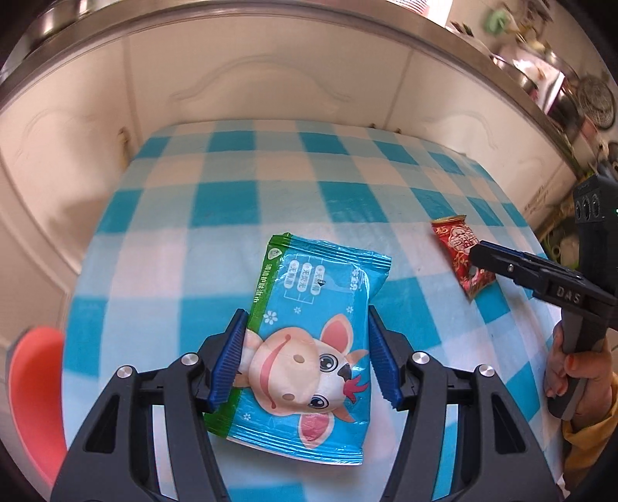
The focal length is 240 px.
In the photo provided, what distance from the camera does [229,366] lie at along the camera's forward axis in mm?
82

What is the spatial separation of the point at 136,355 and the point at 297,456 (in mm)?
102

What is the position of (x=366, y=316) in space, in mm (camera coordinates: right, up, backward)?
(30, -31, -110)

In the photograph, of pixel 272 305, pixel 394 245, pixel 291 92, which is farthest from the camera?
pixel 291 92

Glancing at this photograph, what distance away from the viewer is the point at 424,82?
0.274m

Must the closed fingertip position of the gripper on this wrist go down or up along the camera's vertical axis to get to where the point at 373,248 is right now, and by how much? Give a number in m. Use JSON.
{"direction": "up", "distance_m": 0.038}

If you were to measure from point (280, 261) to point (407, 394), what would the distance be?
0.311 feet

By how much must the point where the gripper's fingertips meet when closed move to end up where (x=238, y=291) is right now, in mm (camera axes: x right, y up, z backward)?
(-41, 11, -9)

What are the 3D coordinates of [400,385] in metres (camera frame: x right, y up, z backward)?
(0.031, -0.044, -0.065)

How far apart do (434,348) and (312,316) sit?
0.094m

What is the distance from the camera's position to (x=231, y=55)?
215 mm

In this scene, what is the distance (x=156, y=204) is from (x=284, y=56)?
0.804 feet

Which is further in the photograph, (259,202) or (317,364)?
(259,202)

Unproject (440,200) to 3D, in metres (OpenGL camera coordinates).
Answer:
(0.162, 0.062, -0.247)

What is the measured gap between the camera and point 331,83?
0.902 feet

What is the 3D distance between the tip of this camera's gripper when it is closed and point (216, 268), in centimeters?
6.4

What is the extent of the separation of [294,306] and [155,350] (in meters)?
0.085

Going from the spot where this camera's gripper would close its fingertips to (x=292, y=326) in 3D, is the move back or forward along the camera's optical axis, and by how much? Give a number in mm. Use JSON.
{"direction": "back", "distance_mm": 22}

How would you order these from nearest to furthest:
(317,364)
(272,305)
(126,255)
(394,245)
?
(317,364) < (272,305) < (126,255) < (394,245)

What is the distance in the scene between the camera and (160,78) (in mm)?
209

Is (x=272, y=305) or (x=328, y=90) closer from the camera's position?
(x=272, y=305)

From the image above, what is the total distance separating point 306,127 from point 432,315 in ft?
0.922

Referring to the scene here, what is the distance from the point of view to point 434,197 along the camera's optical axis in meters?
0.249

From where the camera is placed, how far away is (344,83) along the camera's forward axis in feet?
0.906

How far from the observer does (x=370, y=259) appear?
0.431 feet

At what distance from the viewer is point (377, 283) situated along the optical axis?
12.5cm

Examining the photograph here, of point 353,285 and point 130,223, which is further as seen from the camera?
point 130,223
